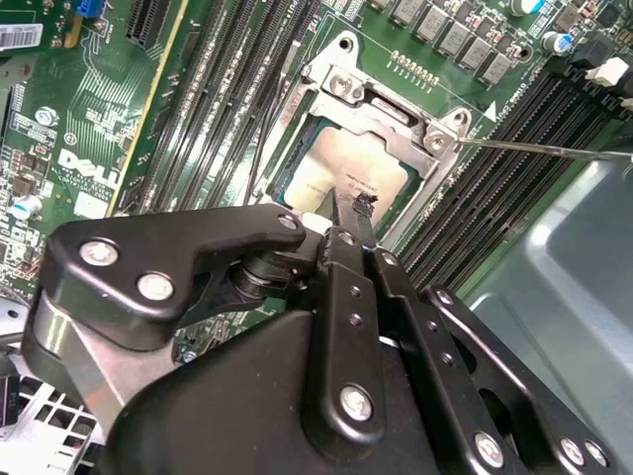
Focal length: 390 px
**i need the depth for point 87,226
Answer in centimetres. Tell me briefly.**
Roughly 7.2 centimeters from the viewpoint.

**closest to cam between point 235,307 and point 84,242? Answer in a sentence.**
That's point 84,242.

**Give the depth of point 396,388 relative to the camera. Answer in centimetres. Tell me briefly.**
Estimated at 7.9 centimeters.

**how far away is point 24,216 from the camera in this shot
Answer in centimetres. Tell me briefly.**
17.1 centimeters.

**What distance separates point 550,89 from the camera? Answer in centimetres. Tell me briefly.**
Roughly 15.4 centimeters.

